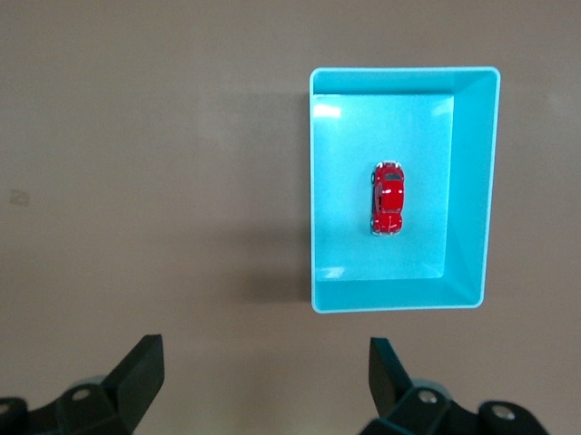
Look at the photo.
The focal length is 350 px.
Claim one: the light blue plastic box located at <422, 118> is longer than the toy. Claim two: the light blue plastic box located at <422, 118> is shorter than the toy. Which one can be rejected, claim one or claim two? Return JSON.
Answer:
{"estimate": "claim two"}
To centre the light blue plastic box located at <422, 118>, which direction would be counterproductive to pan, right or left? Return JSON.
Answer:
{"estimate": "left"}
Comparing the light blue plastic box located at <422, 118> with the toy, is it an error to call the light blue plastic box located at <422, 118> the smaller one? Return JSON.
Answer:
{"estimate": "yes"}
